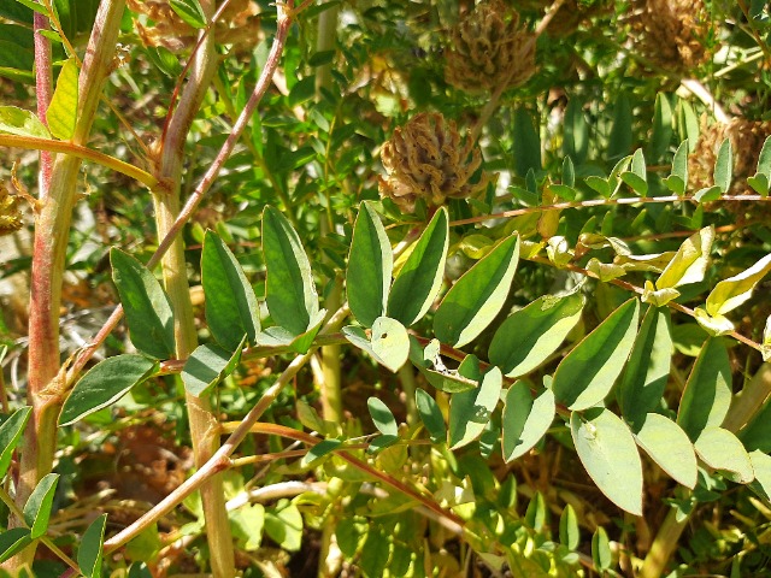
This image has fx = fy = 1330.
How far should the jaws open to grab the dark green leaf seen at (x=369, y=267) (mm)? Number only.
12

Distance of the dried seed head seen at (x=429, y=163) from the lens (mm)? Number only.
417

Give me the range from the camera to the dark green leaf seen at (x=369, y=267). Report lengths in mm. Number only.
366

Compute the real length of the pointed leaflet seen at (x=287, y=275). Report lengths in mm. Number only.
36

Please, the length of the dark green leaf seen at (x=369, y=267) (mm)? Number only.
33

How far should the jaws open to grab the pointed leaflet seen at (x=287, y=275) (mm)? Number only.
13

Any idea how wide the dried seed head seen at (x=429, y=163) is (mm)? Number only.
31

